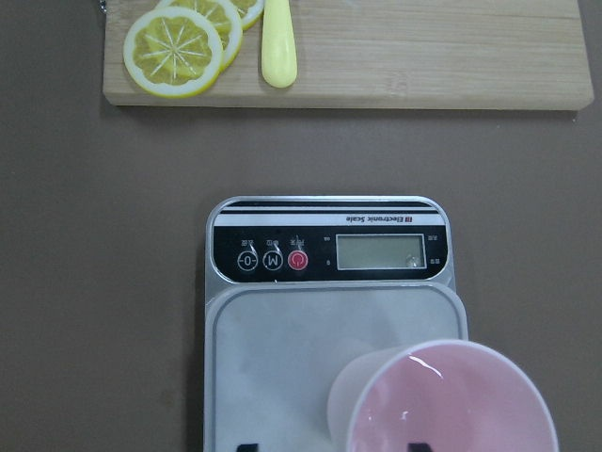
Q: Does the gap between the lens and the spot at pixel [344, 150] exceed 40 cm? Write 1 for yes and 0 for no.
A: 0
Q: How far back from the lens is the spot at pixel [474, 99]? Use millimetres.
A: about 295 mm
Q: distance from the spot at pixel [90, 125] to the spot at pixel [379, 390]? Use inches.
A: about 9.2 in
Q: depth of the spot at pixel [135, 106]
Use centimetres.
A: about 28.2 cm
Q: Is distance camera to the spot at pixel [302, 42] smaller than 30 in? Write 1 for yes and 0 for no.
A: 1
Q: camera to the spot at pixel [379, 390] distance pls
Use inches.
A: about 8.7 in
